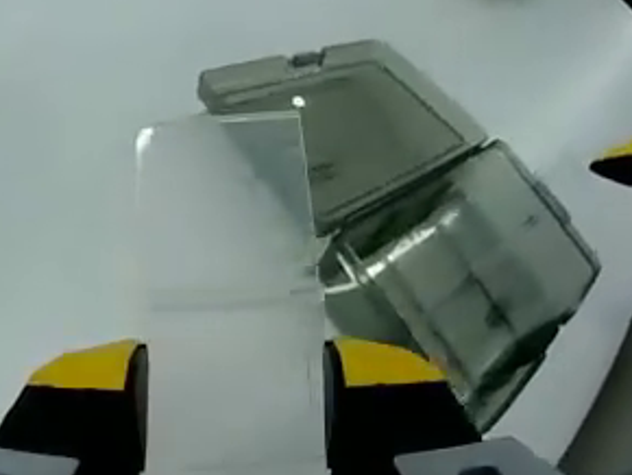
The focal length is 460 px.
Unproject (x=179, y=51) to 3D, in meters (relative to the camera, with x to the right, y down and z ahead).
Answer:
(-0.093, -0.128, 0.287)

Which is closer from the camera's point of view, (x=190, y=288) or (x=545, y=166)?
(x=190, y=288)

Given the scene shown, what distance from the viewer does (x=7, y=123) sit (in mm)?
208

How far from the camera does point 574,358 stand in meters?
0.282

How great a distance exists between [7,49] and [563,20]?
33.62 inches

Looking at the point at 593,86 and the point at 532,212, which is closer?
the point at 532,212

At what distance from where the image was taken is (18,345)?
163 millimetres

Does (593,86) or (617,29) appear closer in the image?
(593,86)

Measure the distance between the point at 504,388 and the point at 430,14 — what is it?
41.1cm

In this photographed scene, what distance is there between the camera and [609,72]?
643mm

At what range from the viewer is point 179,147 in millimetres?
135

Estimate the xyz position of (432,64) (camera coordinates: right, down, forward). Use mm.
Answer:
(114, -156, 401)

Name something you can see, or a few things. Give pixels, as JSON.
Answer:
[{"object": "clear divider", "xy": [221, 223]}]

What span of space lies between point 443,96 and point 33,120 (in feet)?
0.884

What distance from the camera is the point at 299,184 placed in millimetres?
140

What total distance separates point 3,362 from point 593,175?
20.01 inches

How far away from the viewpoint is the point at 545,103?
0.457 metres

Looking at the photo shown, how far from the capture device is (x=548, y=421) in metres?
0.248
